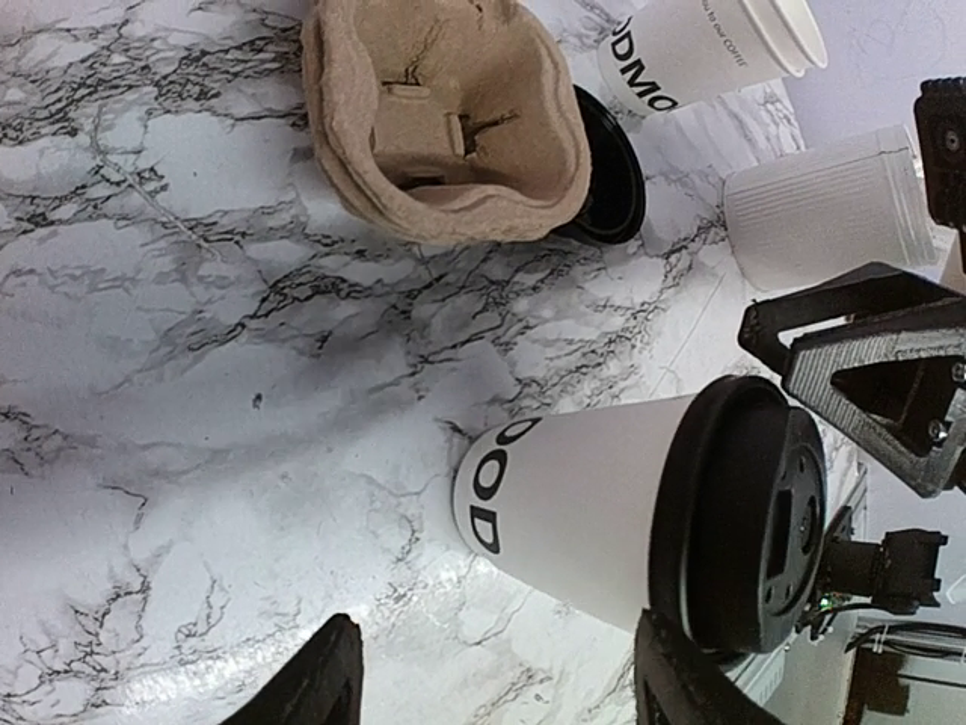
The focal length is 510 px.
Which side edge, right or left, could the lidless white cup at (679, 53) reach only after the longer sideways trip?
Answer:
Left
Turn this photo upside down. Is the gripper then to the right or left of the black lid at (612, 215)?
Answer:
Right
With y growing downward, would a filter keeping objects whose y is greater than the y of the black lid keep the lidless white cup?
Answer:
No
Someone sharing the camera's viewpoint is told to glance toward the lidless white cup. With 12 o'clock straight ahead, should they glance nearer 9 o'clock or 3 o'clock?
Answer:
3 o'clock
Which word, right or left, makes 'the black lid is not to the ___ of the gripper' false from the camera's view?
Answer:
Right
